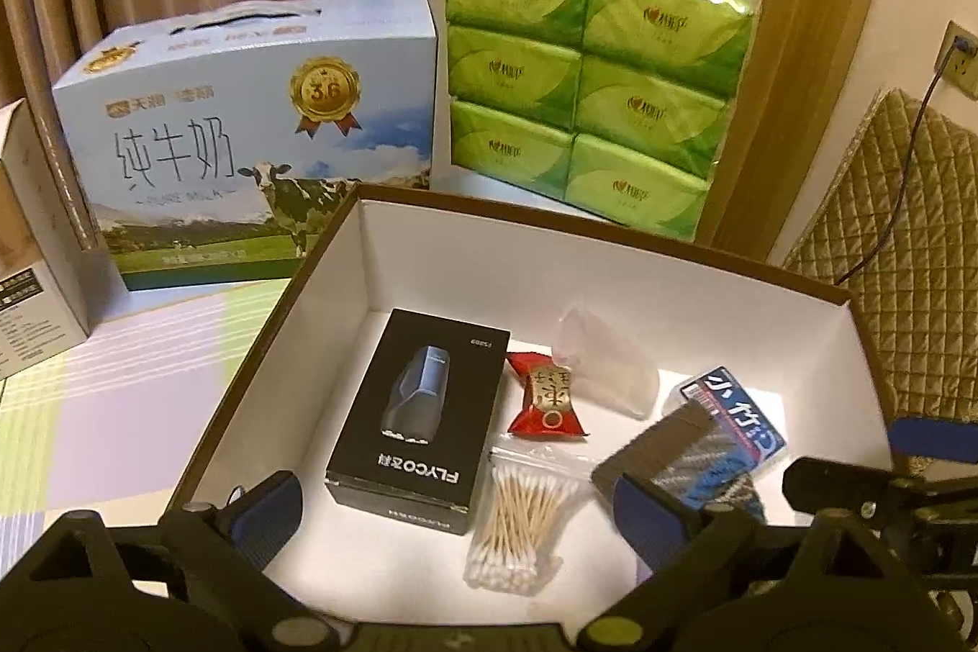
The width across the black carton at (x=410, y=444) works out to 8 centimeters.
Given the brown-rimmed box at (x=478, y=262) and the black carton at (x=410, y=444), the farther one from the lens is the brown-rimmed box.
Seen from the camera, the red-wrapped candy at (x=546, y=414) lies at a depth of 33 centimeters.
